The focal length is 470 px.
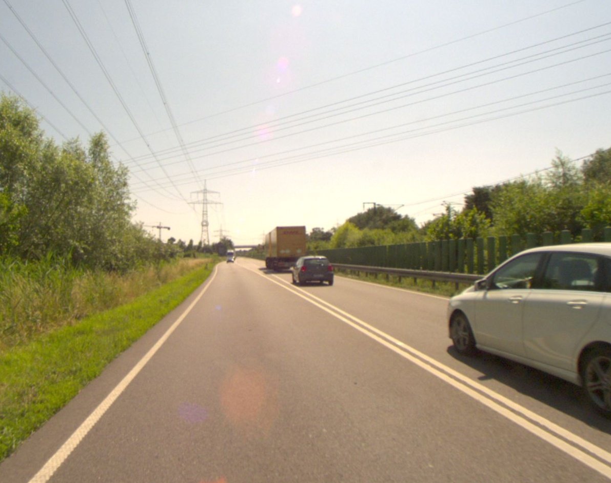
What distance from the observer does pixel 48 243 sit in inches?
719

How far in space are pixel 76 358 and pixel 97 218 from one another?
1626 cm

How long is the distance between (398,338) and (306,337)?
5.70 ft

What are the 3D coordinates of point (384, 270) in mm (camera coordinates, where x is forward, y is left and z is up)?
(25085, -3770, -1542)

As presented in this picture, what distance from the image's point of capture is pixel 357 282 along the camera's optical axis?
26172 mm

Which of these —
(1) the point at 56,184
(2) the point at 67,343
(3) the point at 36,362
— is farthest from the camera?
(1) the point at 56,184

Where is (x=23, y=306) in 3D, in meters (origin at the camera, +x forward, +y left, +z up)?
(8.64, 5.77, -1.32)

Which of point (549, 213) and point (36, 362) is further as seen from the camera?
point (549, 213)

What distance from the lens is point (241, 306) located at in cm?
1495

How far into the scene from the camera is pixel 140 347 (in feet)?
27.2

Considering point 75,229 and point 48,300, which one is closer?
point 48,300

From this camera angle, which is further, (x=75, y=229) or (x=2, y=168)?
(x=75, y=229)

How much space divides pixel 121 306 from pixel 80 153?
12.5 metres

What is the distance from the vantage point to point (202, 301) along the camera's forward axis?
17008 millimetres

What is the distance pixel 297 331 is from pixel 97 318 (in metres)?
5.77

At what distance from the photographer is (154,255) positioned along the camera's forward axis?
2566 centimetres

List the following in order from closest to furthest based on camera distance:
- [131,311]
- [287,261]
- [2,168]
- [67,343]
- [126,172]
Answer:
[67,343] < [131,311] < [2,168] < [126,172] < [287,261]

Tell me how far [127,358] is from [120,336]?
1.68m

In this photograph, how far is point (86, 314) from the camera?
1156 cm

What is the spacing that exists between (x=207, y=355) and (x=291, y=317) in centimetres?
454

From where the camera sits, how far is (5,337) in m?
7.10

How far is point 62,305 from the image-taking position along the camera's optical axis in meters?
10.3

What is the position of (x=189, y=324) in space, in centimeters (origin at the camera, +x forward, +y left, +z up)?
(1128, 298, -208)
